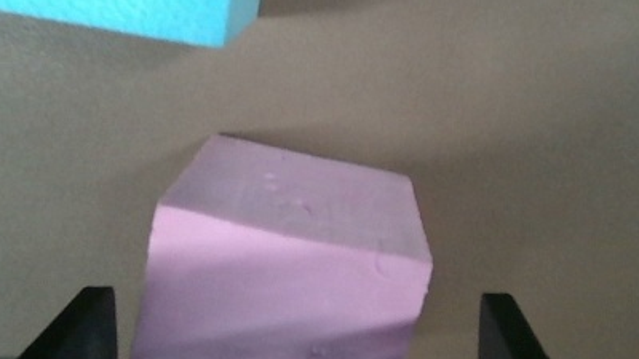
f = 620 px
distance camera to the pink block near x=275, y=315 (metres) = 0.141
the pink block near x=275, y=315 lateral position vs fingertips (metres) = left: 0.004
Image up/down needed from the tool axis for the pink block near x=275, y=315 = up
